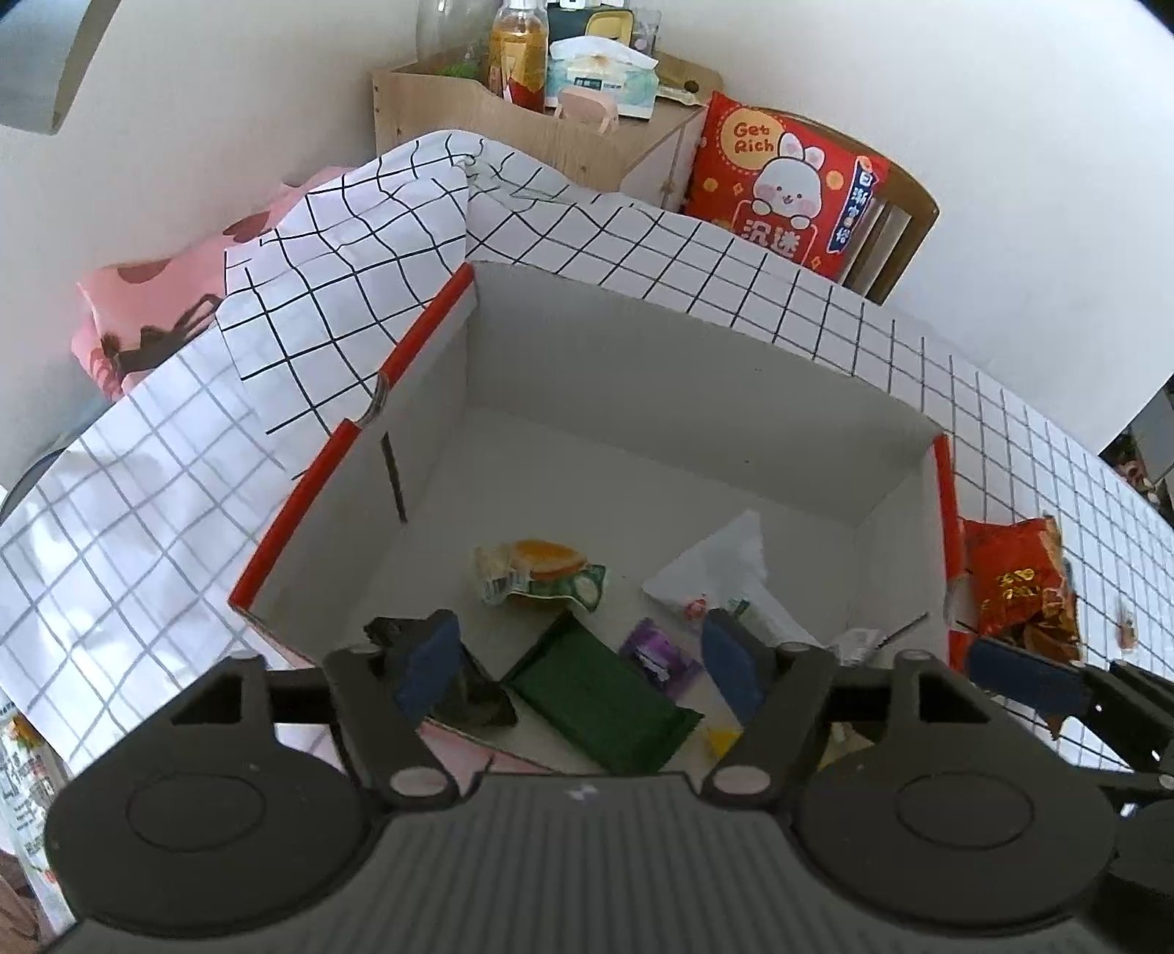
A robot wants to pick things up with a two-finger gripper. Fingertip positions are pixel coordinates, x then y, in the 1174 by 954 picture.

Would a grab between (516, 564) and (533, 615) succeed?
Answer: No

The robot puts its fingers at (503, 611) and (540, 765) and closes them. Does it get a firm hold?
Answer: No

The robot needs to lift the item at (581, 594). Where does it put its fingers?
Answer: [[517, 649], [551, 525]]

